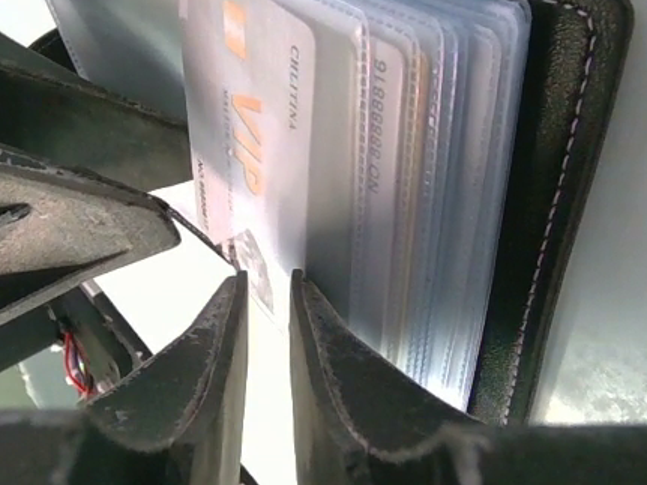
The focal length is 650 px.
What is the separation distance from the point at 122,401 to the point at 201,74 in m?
0.092

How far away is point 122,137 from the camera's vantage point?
0.174m

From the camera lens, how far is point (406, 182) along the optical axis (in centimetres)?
10.8

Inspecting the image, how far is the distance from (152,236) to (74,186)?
2.1 cm

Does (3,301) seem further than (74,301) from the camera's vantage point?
No

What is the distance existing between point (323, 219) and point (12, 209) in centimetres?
7.6

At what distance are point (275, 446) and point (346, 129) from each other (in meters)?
0.172

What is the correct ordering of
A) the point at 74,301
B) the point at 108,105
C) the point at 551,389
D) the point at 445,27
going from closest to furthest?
1. the point at 445,27
2. the point at 551,389
3. the point at 108,105
4. the point at 74,301

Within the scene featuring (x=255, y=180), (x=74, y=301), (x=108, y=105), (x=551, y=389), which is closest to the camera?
(x=551, y=389)

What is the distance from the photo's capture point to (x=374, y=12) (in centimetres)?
9.8

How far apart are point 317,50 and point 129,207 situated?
6.3cm

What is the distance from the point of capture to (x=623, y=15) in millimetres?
83

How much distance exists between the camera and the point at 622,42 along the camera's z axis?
0.275 feet

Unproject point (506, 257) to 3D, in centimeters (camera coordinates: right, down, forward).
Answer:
(3.0, 0.2, 11.0)

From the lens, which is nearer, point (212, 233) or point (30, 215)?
point (30, 215)

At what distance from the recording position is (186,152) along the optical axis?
17.7 cm

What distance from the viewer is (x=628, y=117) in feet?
0.303

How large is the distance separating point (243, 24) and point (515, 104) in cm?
5.8

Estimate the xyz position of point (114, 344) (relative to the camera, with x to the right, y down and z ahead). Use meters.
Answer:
(-0.119, 0.058, 0.363)

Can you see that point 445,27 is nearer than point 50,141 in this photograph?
Yes

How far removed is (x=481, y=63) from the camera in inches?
3.62

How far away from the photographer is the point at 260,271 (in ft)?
0.552

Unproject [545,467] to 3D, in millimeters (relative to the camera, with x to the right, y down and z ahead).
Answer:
(11, 11, 33)
